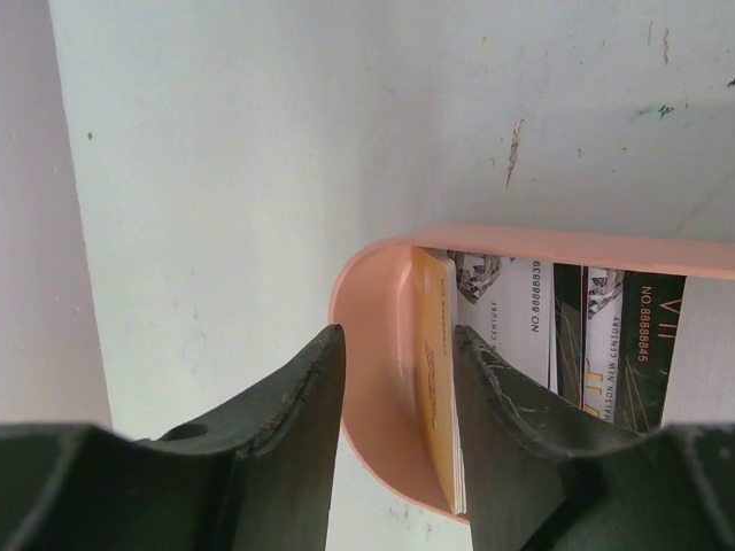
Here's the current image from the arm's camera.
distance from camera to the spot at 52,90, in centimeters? 36.1
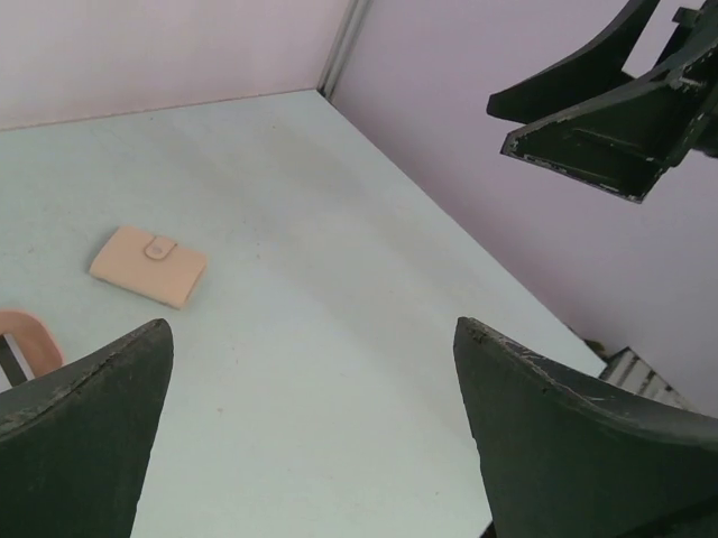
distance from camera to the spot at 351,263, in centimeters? 66.4
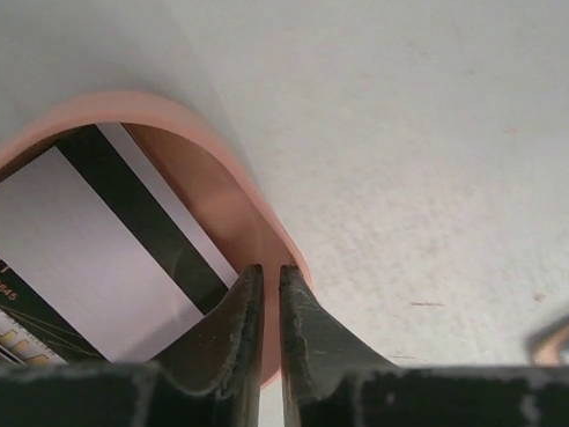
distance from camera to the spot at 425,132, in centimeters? 18.2
